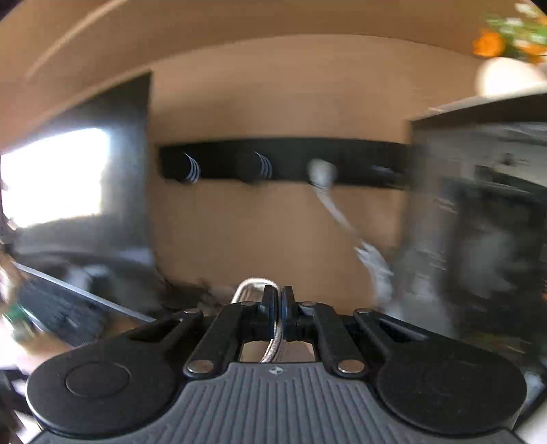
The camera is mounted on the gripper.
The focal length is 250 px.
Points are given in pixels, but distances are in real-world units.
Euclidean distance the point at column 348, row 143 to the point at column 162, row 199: 401 millimeters
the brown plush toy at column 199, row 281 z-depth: Brown plush toy not visible
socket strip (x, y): column 280, row 164
